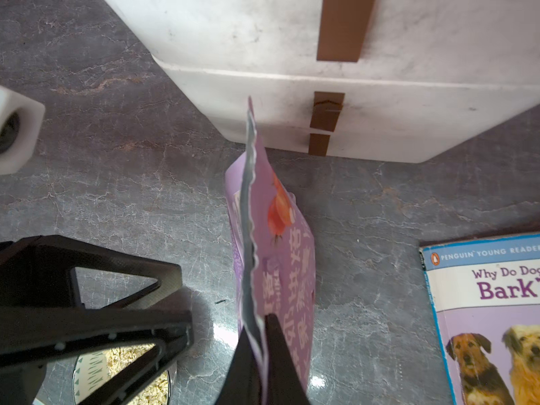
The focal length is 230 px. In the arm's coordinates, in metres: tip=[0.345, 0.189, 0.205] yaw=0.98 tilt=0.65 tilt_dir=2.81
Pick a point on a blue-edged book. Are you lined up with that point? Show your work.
Blue-edged book: pixel (514, 316)
Spot straight below the gripper: (290, 268)
Gap right in the image ~ 0.223 m
Gap up in the image ~ -0.036 m
Image right, in the arm's axes = (cos(yaw), sin(yaw)) = (cos(0.98), sin(0.98)) = (0.557, 0.830)
Image up, in the arm's axes = (-sin(yaw), cos(yaw)) = (-0.830, 0.557)
Move = gap right * image right + gap up * image up = 0.223 * (0.557, 0.830) + (-0.036) * (-0.830, 0.557) = (0.154, 0.165) m
New position = tip + move = (0.345, 0.189) + (0.154, 0.165) = (0.499, 0.354) m
Distance to move = sqrt(0.154**2 + 0.165**2) = 0.226 m
Lined up (within 0.02 m)? 0.226 >= 0.02, so no
